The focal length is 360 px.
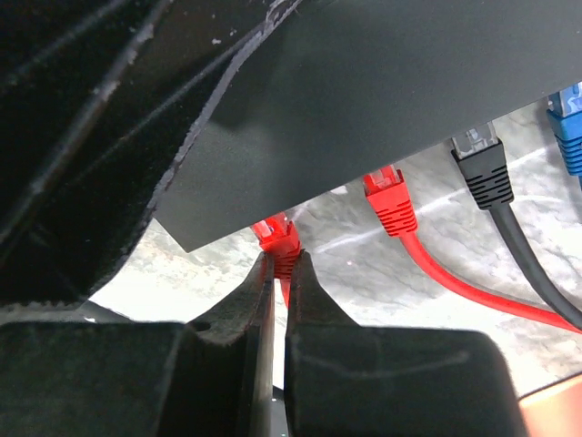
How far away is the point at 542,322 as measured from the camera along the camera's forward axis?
16.7 cm

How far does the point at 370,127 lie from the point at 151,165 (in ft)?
0.201

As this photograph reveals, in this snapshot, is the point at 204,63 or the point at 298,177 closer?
the point at 204,63

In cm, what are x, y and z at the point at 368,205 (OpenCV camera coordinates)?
(2.8, -0.4, 14.0)

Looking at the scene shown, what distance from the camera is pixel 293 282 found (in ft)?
0.358

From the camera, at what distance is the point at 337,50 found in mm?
88

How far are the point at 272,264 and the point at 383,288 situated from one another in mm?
65

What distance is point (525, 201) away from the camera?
13.3cm

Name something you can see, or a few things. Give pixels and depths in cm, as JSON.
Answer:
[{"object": "red plug", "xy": [277, 232], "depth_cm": 13.1}, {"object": "blue plug", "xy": [568, 127], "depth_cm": 10.3}, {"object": "black plug", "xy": [482, 164], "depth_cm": 10.9}]

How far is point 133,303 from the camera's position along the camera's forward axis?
0.189 m

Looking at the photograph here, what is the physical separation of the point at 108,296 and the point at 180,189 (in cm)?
10.8

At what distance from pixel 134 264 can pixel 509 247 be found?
16.3 cm

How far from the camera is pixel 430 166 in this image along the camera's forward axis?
12.8 centimetres

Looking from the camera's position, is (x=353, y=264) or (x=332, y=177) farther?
(x=353, y=264)

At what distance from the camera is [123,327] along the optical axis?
3.4 cm

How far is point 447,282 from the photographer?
5.82 inches

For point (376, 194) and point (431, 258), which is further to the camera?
point (431, 258)

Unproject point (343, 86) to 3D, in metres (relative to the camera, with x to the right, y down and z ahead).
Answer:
(0.012, -0.034, 0.093)
